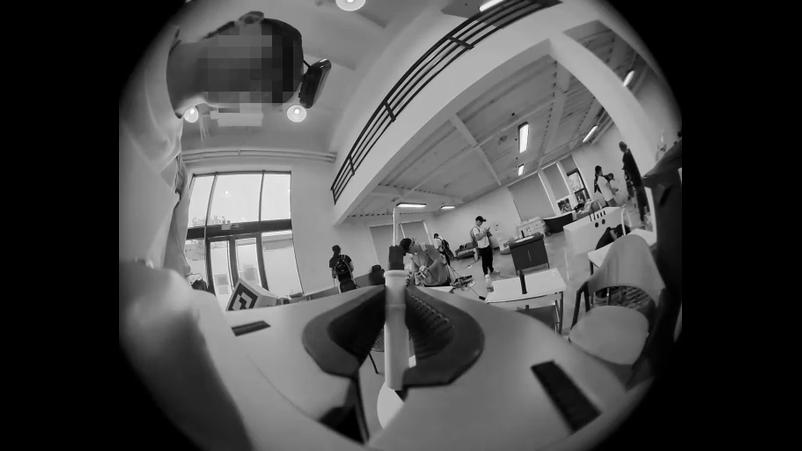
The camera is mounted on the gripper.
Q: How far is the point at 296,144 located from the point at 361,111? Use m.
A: 2.32m.
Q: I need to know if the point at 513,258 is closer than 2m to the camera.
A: No.
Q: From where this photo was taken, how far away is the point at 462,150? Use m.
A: 2.25m.
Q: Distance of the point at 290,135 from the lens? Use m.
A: 2.84m.
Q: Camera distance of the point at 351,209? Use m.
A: 2.97m.
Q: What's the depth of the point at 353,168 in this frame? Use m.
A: 2.85m.
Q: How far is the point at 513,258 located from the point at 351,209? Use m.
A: 3.93m.
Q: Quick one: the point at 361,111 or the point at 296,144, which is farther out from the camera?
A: The point at 296,144.
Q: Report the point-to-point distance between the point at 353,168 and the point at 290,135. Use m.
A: 2.52m.
